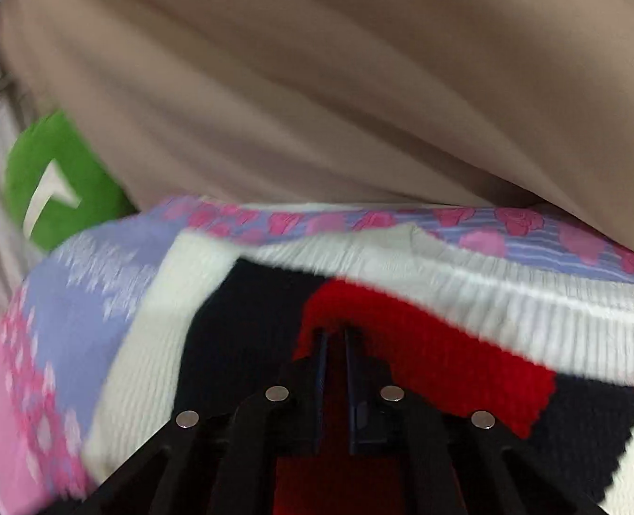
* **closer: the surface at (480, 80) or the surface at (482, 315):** The surface at (480, 80)
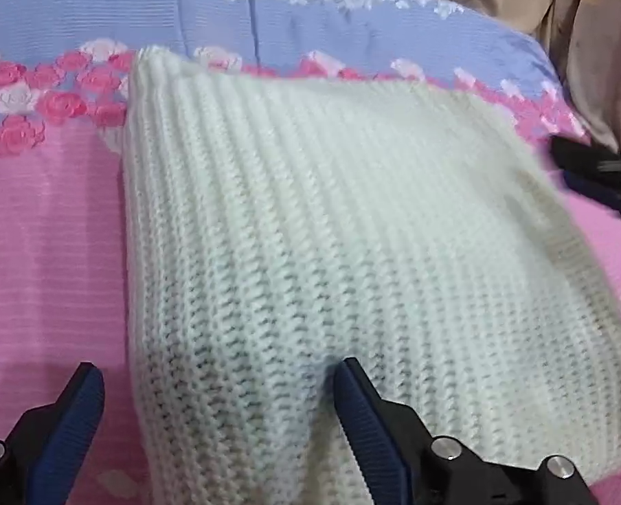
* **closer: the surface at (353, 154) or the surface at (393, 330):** The surface at (393, 330)
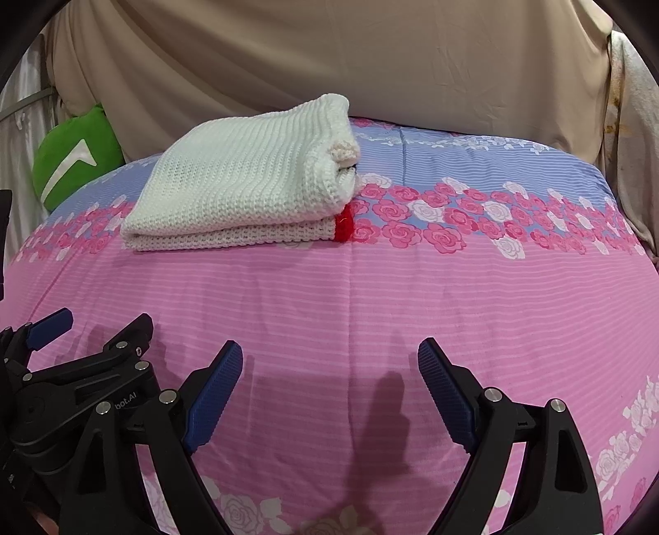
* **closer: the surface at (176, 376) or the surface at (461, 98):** The surface at (176, 376)
